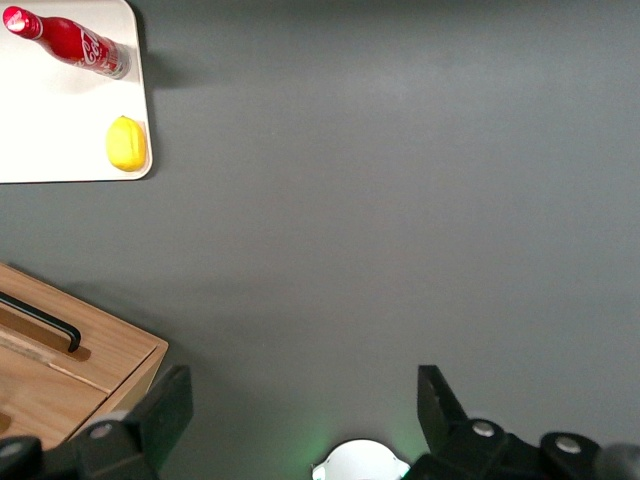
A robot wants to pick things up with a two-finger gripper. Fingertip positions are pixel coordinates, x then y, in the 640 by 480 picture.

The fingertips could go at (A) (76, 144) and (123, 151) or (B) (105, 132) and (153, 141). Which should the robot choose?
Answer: B

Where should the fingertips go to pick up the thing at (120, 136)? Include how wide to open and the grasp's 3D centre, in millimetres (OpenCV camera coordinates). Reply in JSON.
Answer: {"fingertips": [[103, 154], [154, 137]], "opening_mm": 90, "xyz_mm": [-313, -151, 612]}

